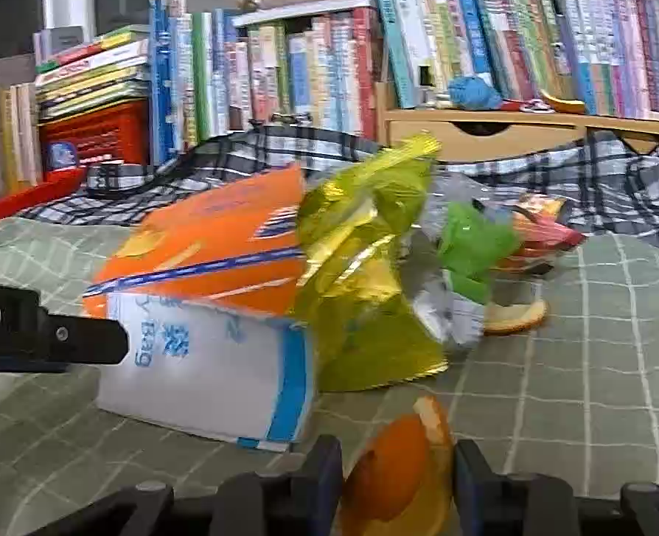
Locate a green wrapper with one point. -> (468, 250)
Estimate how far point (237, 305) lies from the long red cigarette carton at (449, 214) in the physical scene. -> Not in this picture
